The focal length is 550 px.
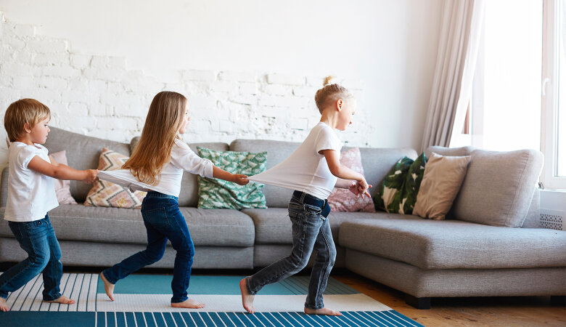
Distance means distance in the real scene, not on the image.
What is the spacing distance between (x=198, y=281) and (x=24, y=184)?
3.77ft

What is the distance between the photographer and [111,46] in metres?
4.10

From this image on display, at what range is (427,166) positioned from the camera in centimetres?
374

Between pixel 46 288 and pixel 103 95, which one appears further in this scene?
pixel 103 95

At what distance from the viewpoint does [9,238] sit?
3.03 m

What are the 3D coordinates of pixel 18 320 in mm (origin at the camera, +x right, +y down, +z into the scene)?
(-1027, 610, 2148)

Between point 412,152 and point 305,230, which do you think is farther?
point 412,152

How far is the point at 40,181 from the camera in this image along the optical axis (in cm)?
236

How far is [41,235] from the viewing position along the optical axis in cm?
234

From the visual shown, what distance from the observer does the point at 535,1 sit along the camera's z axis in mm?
3949

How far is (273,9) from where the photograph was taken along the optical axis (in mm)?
4438

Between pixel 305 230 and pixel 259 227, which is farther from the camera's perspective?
pixel 259 227

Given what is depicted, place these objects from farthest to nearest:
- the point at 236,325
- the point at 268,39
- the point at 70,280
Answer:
the point at 268,39
the point at 70,280
the point at 236,325

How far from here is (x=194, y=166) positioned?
2400 millimetres

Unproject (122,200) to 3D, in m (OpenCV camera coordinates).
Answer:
(-1.00, 0.23, 3.44)

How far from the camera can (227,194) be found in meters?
3.68

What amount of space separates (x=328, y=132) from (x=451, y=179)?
4.80 ft

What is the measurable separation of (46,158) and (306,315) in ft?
4.40

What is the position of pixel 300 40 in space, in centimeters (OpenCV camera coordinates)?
(14, -100, 450)

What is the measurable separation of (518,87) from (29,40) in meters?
3.52

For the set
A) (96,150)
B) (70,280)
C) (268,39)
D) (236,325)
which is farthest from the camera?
(268,39)

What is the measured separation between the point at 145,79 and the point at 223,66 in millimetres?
612

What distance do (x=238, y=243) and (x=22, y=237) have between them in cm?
124
